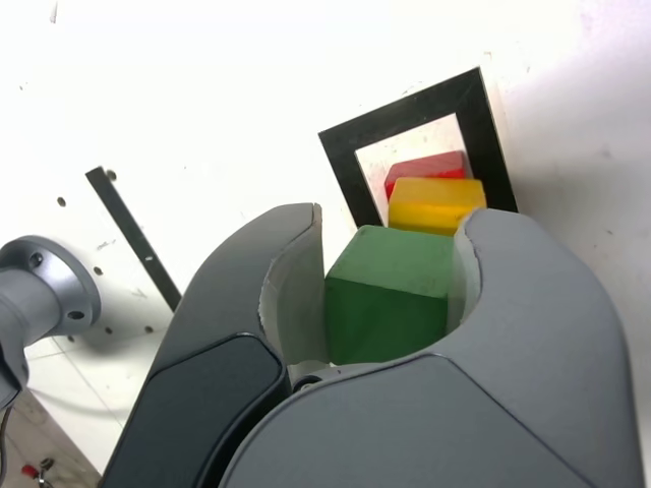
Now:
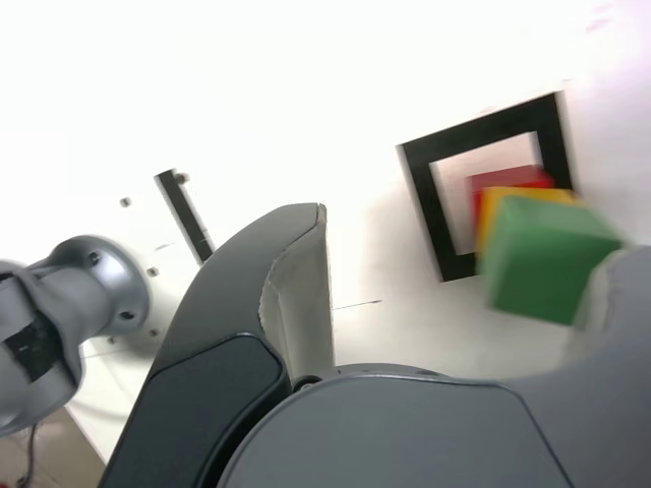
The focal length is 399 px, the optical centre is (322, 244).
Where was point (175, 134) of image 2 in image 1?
[98, 130]
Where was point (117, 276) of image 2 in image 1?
[63, 275]
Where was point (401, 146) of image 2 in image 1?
[324, 134]
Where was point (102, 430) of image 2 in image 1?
[75, 423]
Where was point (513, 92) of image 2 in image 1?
[432, 70]
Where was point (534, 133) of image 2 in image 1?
[455, 115]
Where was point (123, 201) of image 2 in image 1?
[60, 201]
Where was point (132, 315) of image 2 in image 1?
[83, 314]
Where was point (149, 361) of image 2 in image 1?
[108, 357]
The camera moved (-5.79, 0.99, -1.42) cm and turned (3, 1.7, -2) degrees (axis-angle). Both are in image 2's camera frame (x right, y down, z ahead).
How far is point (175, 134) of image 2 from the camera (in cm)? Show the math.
Same point in image 1: (98, 130)
Lens distortion: small
Corrected for the turn = (98, 130) rotated by (-3, -1.7, 2) degrees = (89, 143)
Shift in x = 89 - 175 = -86 px
Pixels from centre = 89 - 322 = -233 px
Depth = (focal length × move right - pixels from centre × move ahead) / shift = (399 × (-5.79) - (-233) × (-1.42)) / (-86) = (-2310.21 - 330.86) / (-86) = -2641.07 / (-86) = 30.7 cm
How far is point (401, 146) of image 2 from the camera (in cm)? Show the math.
Same point in image 1: (324, 134)
Lens distortion: small
Corrected for the turn = (324, 134) rotated by (-3, -1.7, 2) degrees = (316, 156)
Shift in x = 316 - 401 = -85 px
Pixels from centre = 316 - 322 = -6 px
Depth = (focal length × move right - pixels from centre × move ahead) / shift = (399 × (-5.79) - (-6) × (-1.42)) / (-85) = (-2310.21 - 8.52) / (-85) = -2318.73 / (-85) = 27.3 cm
